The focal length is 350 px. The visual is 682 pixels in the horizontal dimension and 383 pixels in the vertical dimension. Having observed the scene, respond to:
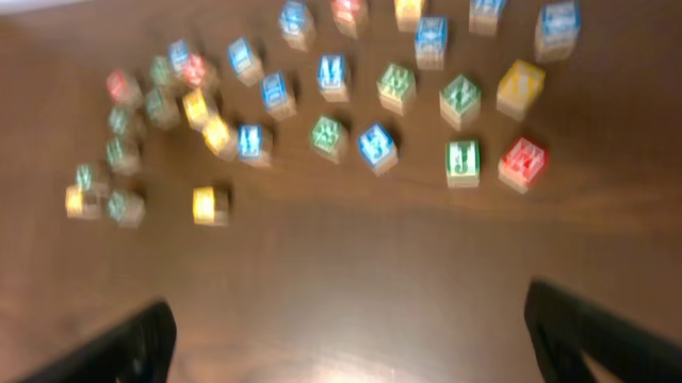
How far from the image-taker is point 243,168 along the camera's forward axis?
0.443 meters

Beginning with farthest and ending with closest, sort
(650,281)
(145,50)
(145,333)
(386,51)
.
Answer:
1. (145,50)
2. (386,51)
3. (650,281)
4. (145,333)

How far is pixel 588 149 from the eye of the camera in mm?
321

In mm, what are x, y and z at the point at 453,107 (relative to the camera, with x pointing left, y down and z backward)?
(-114, -80, -339)

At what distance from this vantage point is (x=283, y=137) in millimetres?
431

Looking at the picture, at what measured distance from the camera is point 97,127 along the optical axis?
0.548 m

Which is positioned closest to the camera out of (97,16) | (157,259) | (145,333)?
(145,333)

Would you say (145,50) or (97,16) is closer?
(145,50)

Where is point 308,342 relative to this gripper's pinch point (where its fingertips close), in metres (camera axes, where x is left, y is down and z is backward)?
(0.032, 0.131, -0.279)

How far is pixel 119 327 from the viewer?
0.074 metres

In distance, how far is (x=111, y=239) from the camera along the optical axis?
49.5 centimetres

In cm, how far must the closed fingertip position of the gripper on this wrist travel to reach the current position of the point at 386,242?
27.7

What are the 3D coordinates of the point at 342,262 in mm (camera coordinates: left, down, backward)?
(-5, 79, -378)

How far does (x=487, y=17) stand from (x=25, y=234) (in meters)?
0.742

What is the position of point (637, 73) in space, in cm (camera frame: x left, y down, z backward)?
(-28.0, -10.8, -32.0)

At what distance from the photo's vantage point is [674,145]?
301 millimetres

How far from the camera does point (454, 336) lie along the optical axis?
32.9 centimetres

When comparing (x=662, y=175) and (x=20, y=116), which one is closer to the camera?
(x=662, y=175)

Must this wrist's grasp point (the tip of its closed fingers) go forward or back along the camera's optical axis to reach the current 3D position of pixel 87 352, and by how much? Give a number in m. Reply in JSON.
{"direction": "back", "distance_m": 0.030}

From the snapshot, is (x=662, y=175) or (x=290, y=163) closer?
(x=662, y=175)

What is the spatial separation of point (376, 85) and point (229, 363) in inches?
14.42

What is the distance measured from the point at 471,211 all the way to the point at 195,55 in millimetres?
399

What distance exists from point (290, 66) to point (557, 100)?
0.307 metres

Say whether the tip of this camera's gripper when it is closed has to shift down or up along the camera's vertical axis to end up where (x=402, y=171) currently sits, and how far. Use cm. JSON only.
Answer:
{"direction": "up", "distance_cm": 5.4}

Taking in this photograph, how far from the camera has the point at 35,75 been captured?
62.9 centimetres

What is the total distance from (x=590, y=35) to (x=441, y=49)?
14.4 cm

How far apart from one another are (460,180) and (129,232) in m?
0.446
